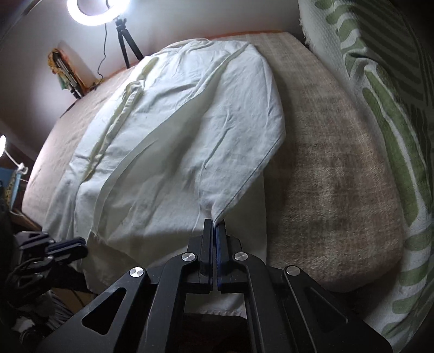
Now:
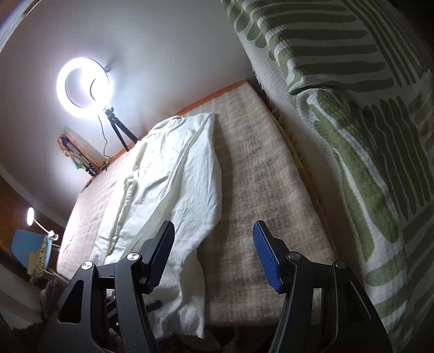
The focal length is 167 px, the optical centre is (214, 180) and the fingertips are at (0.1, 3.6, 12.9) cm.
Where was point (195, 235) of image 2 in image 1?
[257, 150]
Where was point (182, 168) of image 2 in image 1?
[219, 76]
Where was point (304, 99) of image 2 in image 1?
[363, 65]
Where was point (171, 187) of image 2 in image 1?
[202, 91]
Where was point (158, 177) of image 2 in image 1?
[178, 85]
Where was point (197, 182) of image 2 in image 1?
[247, 89]
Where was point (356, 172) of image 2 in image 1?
[408, 142]
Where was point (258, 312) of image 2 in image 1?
[338, 268]
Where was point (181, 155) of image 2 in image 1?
[218, 65]
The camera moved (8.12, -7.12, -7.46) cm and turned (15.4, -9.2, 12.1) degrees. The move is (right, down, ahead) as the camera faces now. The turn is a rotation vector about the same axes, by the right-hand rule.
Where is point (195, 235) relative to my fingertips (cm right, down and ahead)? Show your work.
In image 1: (257, 150)
Lens distortion: small
Without the rotation = (257, 150) rotated by (-15.4, 9.2, -12.1) degrees = (283, 183)
Shift in x = 283 - 195 = 88 px
Pixels from centre = 283 - 214 = 69 px
Depth = (focal length * move right - pixels from centre * move ahead) / shift = (167 * 8.12 - 69 * (-7.46)) / 88 = (1356.04 - (-514.74)) / 88 = 1870.78 / 88 = 21.3 cm
Right of the camera ~ -2.5 cm
Down from the camera ~ 7.4 cm
Offset = (right, down, depth) - fingertips = (-2.5, 7.4, 21.3) - (0.1, 3.6, 12.9) = (-2.6, 3.8, 8.4) cm
Between the fingers? no
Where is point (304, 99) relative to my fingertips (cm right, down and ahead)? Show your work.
In image 1: (363, 65)
Lens distortion: too large to triangulate
Estimated depth ~ 23.2 cm
Right of the camera ~ 15.6 cm
Down from the camera ~ -13.8 cm
Offset = (right, down, depth) - fingertips = (15.6, -13.8, 23.2) - (0.1, 3.6, 12.9) = (15.5, -17.4, 10.3) cm
Between the fingers? no
